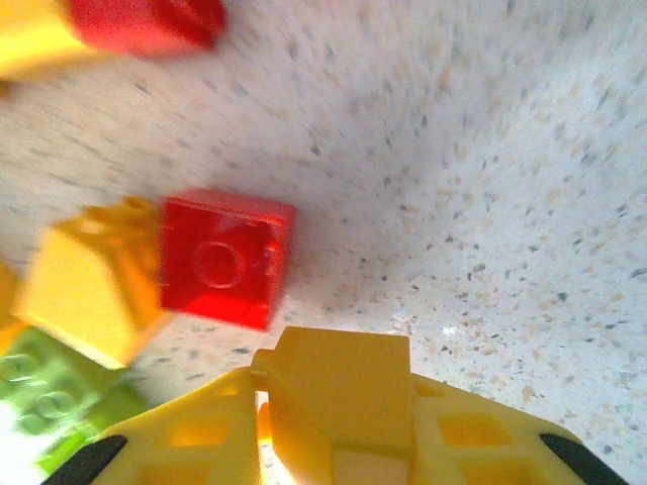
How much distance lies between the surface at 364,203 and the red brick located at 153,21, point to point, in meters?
0.068 m
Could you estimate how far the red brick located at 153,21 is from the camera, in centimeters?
8.0 cm
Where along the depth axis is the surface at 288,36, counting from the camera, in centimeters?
10.5 cm
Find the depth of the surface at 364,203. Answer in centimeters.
11.6 cm
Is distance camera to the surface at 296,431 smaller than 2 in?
no
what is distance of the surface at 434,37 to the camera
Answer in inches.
4.0 in
